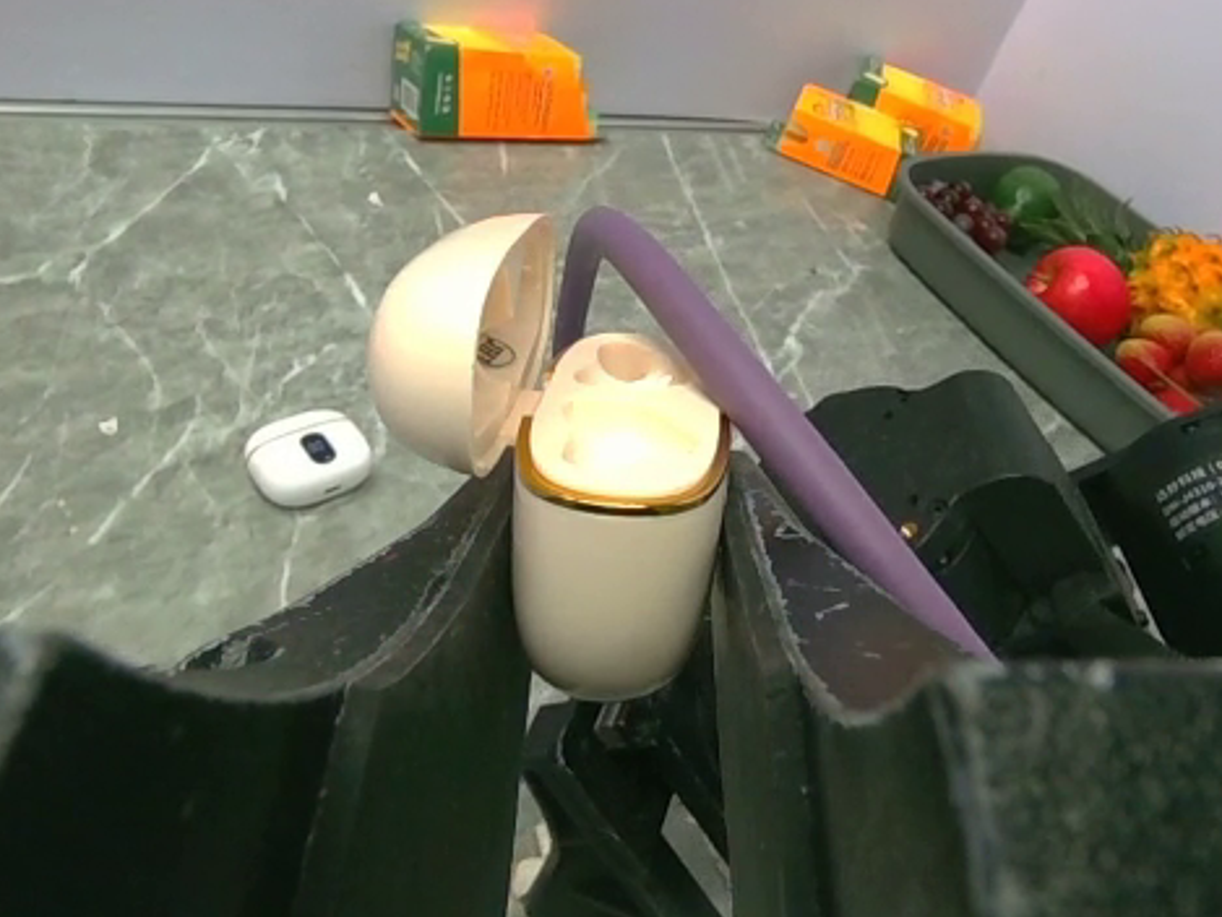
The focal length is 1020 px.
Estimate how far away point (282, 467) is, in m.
0.46
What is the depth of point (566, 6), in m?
0.81
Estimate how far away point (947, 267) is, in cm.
77.7
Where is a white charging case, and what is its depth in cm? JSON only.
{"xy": [308, 457], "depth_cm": 46.3}
